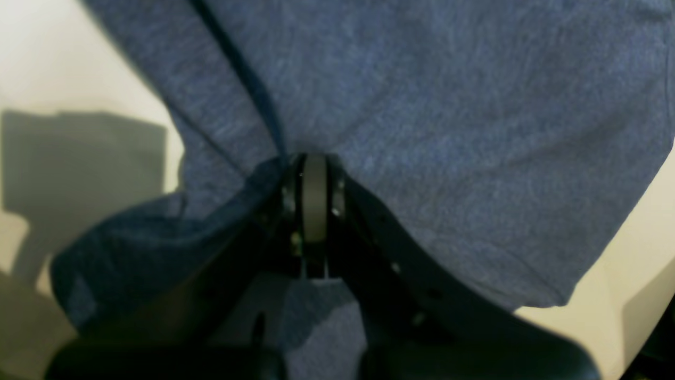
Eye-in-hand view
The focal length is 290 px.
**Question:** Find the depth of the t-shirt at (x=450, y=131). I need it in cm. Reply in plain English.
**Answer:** Approximately 13.8 cm.

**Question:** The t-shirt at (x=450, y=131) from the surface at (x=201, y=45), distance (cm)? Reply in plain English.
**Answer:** Looks like 10.9 cm.

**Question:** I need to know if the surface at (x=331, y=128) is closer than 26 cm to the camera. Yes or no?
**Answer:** Yes

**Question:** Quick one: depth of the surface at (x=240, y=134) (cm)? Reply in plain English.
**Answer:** 10.6 cm or so.

